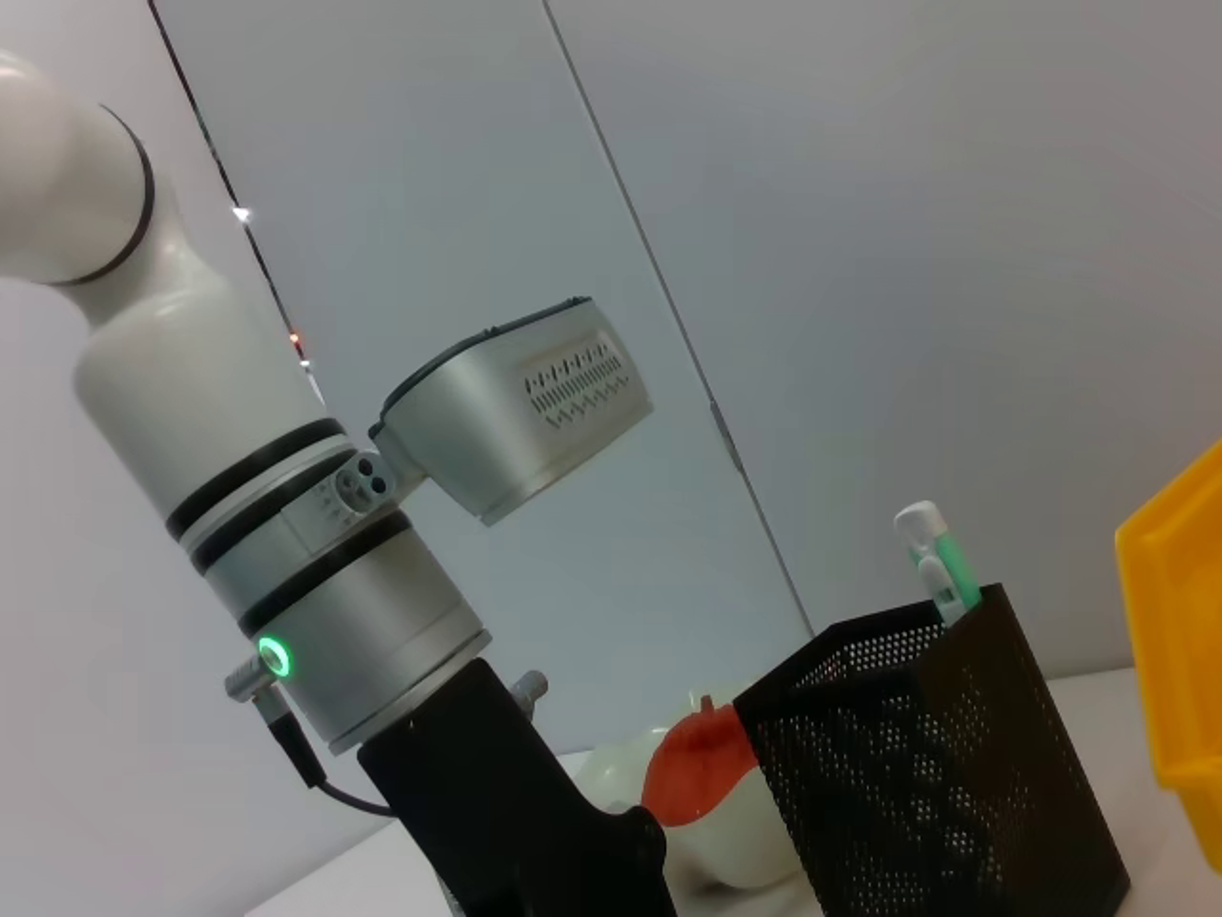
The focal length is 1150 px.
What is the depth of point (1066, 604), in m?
0.62
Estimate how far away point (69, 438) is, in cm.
88.6
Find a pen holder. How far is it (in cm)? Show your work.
Position in the image: (919, 763)
Edges: (797, 846), (1063, 731)
Size in the image = √((1063 - 797)² + (846 - 731)²) = 290 px
Actual size ≈ 9.6 cm
Depth = focal length × actual size / size in the image = 1150 × 9.6 / 290 = 38.1 cm
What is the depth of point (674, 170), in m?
0.71
